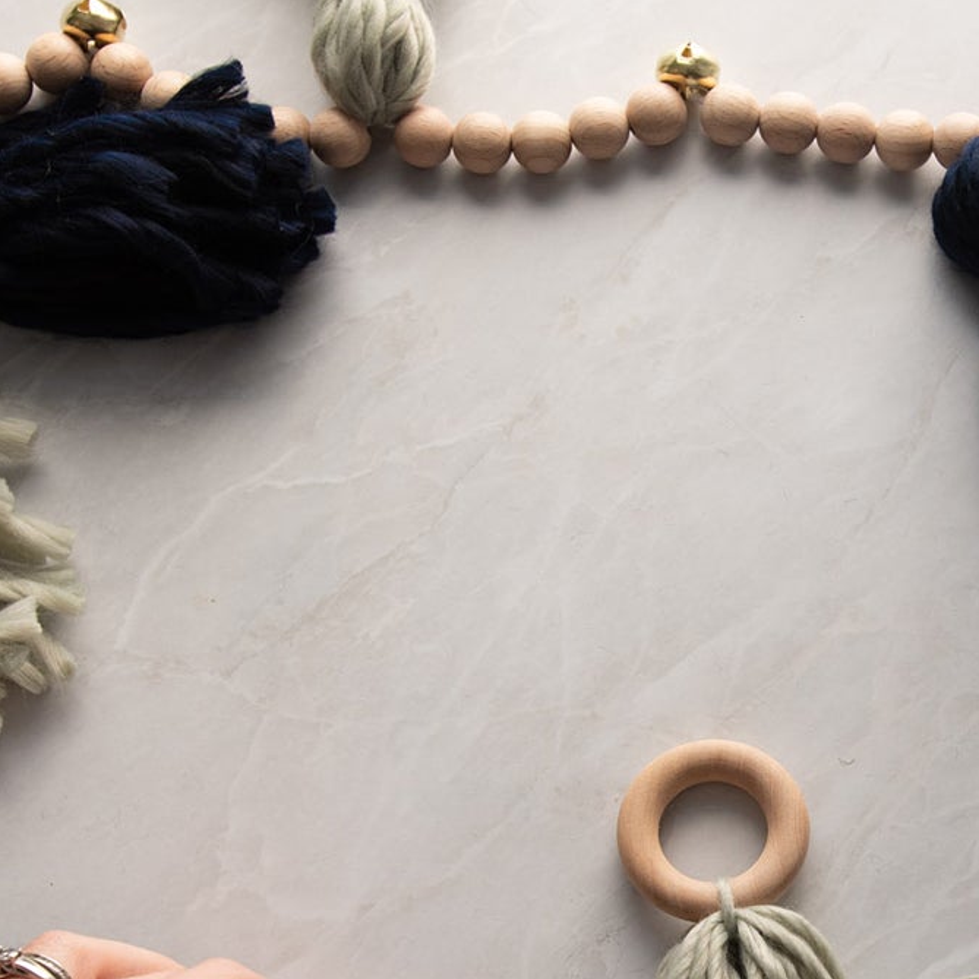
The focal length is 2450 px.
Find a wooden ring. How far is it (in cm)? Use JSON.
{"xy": [679, 783], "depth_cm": 56.0}
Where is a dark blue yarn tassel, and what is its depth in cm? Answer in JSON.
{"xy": [87, 209], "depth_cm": 56.7}
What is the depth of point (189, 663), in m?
0.574
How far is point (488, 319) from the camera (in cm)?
58.8
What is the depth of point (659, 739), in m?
0.571
